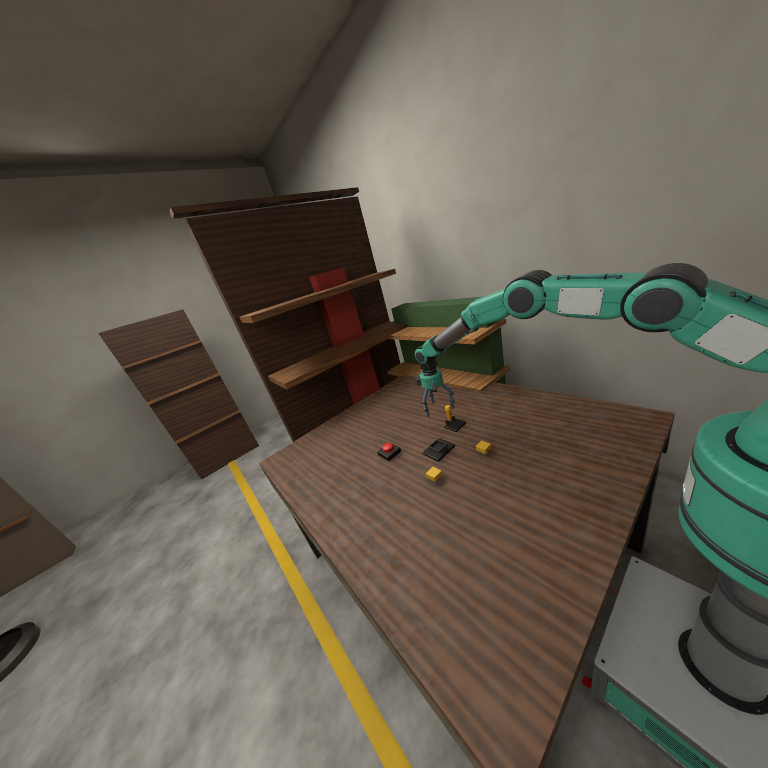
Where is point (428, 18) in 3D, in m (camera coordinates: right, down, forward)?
(0.268, -2.199, 1.658)

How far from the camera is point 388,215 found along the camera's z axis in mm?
2546

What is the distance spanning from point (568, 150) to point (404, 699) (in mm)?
2794

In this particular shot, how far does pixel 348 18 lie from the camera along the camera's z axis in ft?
6.585

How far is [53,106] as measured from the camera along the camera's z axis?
2.045m

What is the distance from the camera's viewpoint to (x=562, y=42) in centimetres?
131.6

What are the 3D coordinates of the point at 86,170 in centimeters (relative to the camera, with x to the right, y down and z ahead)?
(-302.5, -217.1, 280.2)

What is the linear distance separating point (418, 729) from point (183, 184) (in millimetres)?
4894

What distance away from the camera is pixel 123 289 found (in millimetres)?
3004

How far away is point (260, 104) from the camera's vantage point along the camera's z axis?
8.782 ft

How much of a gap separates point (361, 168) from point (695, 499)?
3.082 metres

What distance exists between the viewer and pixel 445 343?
3.569ft

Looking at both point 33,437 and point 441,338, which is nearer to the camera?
point 441,338

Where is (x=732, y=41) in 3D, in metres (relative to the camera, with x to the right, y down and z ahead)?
(1.286, -1.264, 1.017)

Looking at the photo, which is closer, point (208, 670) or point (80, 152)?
point (208, 670)

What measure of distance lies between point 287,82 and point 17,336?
11.337ft

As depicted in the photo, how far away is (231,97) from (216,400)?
2910 millimetres

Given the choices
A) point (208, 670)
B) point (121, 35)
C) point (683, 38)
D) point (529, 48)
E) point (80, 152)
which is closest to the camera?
point (683, 38)

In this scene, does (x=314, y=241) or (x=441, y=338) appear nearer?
(x=441, y=338)

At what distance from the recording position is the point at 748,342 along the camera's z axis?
0.501 metres

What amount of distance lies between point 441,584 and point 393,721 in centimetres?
92.3

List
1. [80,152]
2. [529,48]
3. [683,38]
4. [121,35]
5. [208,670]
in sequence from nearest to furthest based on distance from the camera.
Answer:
[683,38]
[529,48]
[208,670]
[121,35]
[80,152]

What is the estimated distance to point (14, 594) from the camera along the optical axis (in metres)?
2.377
